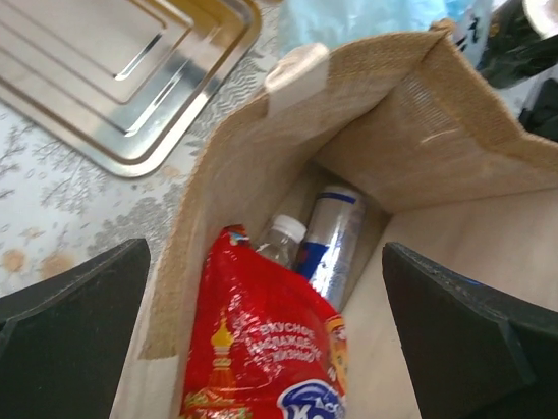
The estimated depth of the point at (203, 126) from the camera is 43 cm.
Looking through the camera, the point at (178, 362) is about 17 cm away.
The depth at the point at (542, 23) is 45 cm.
